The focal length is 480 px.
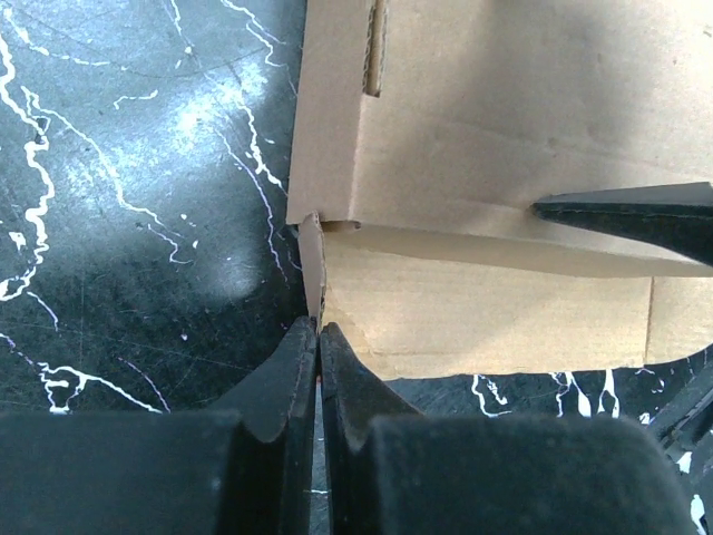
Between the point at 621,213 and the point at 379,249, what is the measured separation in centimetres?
7.5

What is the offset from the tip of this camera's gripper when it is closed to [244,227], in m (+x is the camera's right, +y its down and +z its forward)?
(-0.024, -0.032, 0.007)

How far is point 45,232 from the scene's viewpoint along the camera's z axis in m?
0.13

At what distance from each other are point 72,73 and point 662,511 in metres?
0.16

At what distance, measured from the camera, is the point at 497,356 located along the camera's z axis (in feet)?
0.66

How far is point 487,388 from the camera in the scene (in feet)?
0.66

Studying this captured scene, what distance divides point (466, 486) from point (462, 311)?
0.541 feet

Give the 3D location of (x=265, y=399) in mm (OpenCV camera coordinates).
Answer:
(-16, 23, 83)

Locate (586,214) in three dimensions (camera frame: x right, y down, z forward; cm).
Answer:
(5.6, -1.3, 12.0)

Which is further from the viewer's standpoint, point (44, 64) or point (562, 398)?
point (562, 398)

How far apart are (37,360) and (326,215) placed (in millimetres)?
94

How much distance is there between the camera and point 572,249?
14.8 cm

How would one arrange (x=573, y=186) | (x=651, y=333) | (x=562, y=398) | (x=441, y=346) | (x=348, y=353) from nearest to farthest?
(x=348, y=353)
(x=573, y=186)
(x=441, y=346)
(x=562, y=398)
(x=651, y=333)

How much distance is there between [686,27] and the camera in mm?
160

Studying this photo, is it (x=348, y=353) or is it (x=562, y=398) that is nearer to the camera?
(x=348, y=353)

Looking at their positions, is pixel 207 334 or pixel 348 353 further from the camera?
pixel 207 334

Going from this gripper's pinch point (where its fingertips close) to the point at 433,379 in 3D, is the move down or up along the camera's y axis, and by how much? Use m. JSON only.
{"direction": "down", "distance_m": 0.025}

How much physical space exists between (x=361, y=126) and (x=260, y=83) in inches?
2.30

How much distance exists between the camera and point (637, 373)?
0.786 ft

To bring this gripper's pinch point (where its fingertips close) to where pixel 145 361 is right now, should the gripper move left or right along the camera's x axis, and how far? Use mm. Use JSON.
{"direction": "left", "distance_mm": 53}

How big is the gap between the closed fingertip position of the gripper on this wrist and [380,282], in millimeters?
37

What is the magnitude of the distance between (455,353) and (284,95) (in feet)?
0.38

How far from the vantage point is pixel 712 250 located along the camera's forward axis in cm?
9.3

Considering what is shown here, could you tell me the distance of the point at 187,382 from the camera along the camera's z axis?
0.15 meters

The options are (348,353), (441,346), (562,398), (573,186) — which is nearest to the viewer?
(348,353)

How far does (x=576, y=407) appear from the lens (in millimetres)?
223

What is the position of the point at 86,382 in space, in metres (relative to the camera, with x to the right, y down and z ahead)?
(-0.081, 0.034, 0.138)
